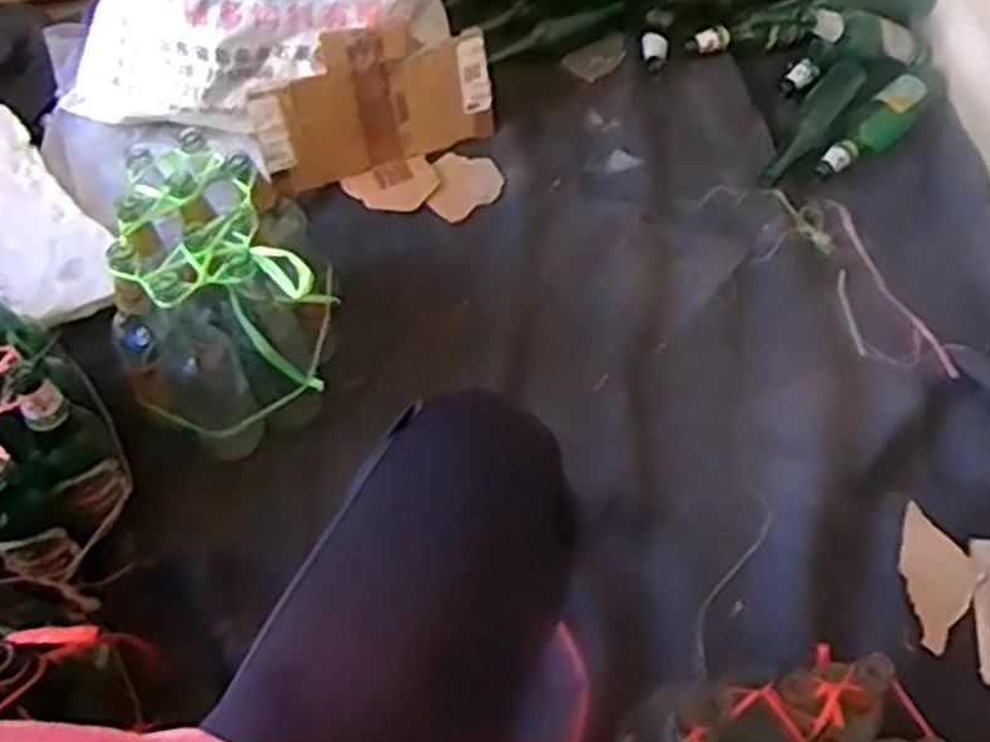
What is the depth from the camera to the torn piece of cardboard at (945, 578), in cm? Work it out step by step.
Edges: (907, 503), (949, 638)
Actual span across the line of sight ≈ 14.9 cm
Span in pixels = √((949 − 907)² + (638 − 503)²) = 141 px
Focal length ≈ 980 px
Depth = focal length × actual span / span in pixels = 980 × 14.9 / 141 = 103.6 cm
